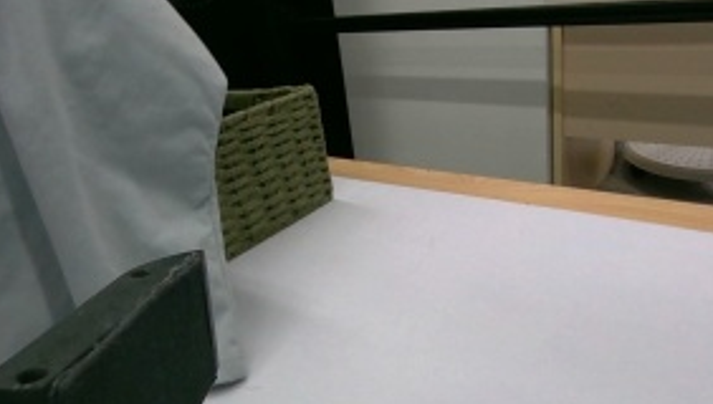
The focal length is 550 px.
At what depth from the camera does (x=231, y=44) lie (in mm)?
1722

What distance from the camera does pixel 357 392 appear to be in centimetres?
31.2

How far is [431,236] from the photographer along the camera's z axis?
0.478 meters

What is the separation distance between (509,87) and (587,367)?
4.577 feet

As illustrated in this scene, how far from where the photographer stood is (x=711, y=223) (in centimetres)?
43.4

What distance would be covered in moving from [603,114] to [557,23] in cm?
44.4

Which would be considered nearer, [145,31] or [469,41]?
[145,31]

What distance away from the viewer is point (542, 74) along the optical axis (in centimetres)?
151.1

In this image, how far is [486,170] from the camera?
1732 millimetres

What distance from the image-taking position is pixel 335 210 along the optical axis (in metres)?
0.565

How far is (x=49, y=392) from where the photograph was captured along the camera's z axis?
60mm

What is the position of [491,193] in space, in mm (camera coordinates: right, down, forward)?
(146, -10, 581)

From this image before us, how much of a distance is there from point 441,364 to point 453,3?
1425 mm

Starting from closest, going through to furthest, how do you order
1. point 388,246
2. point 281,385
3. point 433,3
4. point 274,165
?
point 281,385, point 388,246, point 274,165, point 433,3

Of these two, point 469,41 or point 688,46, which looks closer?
point 688,46

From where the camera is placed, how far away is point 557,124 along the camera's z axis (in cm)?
155.7

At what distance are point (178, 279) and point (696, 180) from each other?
1.920 m

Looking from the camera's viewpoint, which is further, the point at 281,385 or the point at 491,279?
the point at 491,279

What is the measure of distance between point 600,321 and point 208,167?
0.269 meters

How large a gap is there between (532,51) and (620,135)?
0.338 m

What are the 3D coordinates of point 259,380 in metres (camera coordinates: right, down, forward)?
(-0.058, 0.109, 0.338)

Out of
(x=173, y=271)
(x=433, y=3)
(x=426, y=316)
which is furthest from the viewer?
(x=433, y=3)

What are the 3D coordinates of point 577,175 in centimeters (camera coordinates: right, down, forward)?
(72.1, -8.8, 172.4)
